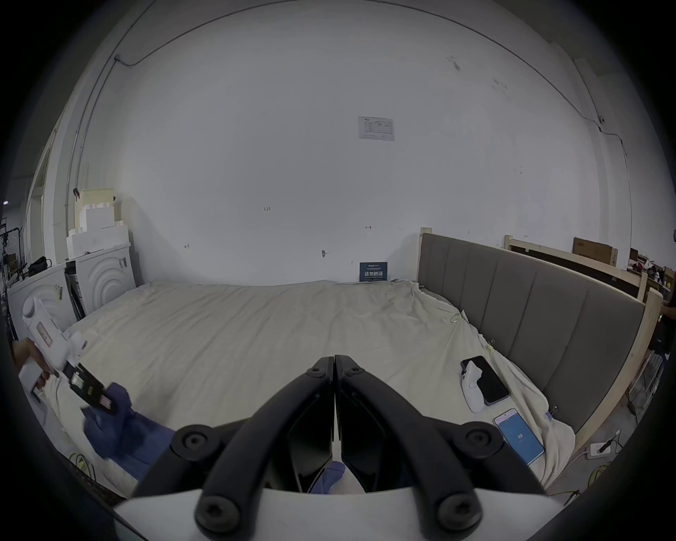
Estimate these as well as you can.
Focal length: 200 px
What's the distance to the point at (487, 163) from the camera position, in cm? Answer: Approximately 105.5 cm.
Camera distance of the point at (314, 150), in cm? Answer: 103.9 cm.
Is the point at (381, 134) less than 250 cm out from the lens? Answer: Yep
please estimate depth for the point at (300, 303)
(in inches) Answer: 35.0 in from the camera.
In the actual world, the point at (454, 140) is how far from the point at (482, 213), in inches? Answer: Roughly 21.9 in in a straight line.
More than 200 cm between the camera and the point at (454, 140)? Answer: Nope
